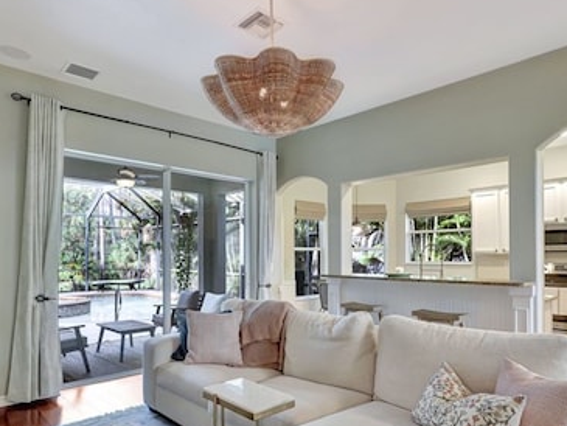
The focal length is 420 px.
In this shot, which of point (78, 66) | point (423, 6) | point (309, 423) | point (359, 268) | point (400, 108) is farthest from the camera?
point (359, 268)

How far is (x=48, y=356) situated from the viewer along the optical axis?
361 cm

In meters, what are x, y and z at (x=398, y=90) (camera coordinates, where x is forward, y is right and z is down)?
(4.44, 1.18, -1.22)

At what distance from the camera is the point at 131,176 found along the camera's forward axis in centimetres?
467

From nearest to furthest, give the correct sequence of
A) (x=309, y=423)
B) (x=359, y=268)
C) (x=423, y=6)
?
1. (x=309, y=423)
2. (x=423, y=6)
3. (x=359, y=268)

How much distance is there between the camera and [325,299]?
582cm

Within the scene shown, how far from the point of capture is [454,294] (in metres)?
3.99

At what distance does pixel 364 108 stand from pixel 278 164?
1.56m

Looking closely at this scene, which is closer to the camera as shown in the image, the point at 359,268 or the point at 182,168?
the point at 182,168

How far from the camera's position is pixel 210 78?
2506 millimetres

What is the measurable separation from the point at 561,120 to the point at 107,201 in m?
4.42

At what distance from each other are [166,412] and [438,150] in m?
3.52

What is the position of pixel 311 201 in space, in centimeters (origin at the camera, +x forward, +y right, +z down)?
(694, 46, -16)

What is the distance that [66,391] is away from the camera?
3.82m

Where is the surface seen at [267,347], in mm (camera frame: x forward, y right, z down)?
(3052, -119, 1025)

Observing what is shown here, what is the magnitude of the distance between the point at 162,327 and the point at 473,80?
4226 millimetres

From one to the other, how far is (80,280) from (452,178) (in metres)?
5.81

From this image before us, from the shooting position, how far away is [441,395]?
1874mm

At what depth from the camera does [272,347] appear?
10.00 ft

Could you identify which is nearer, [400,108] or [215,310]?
[215,310]

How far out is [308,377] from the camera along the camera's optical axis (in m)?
2.73

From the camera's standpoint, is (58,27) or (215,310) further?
(215,310)

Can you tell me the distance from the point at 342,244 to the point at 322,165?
1070 mm
